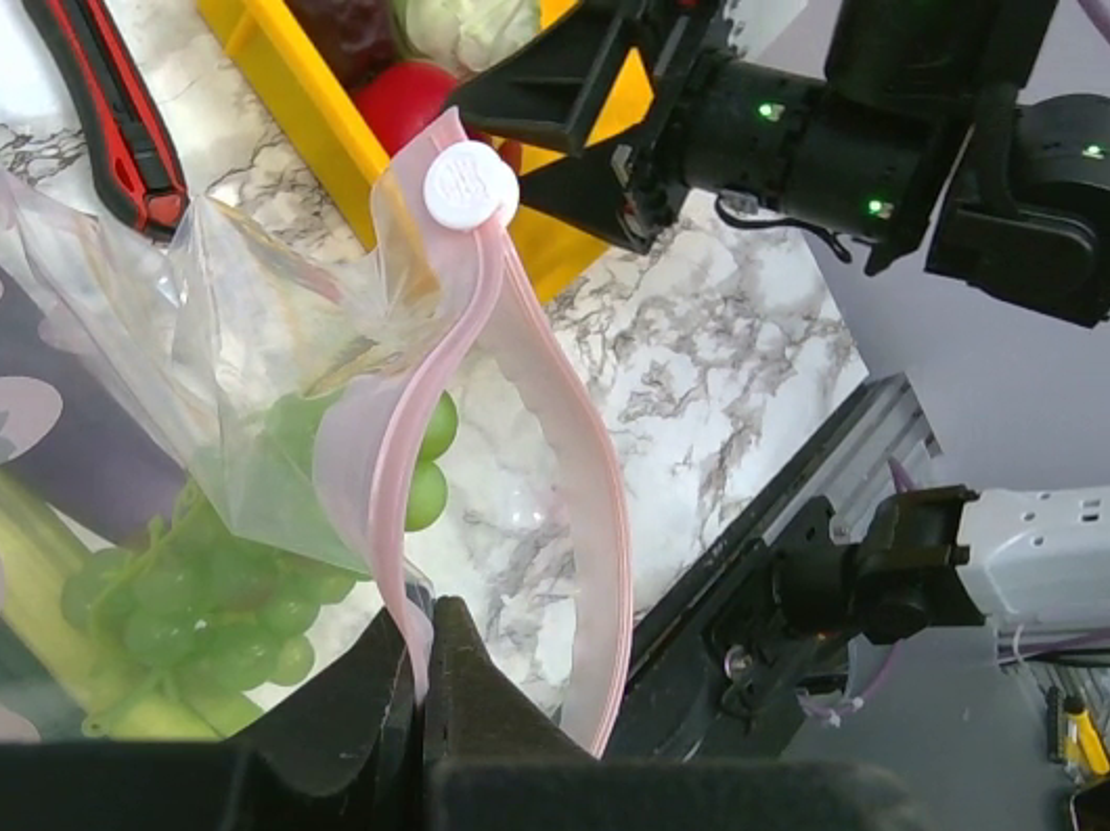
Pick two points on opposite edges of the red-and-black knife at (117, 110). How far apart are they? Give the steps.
Physical span ≈ 3.4 cm
Opposite edges: (82, 125), (150, 98)
Apparent span = √((150 - 82)² + (125 - 98)²) = 73 px
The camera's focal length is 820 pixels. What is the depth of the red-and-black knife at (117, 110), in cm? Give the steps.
Depth = focal length × physical span / apparent span = 820 × 3.4 / 73 = 38.2 cm
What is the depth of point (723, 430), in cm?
62.3
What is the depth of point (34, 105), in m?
0.37
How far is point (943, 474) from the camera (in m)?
0.81
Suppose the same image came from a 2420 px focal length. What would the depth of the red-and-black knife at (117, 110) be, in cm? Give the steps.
Depth = focal length × physical span / apparent span = 2420 × 3.4 / 73 = 112.7 cm
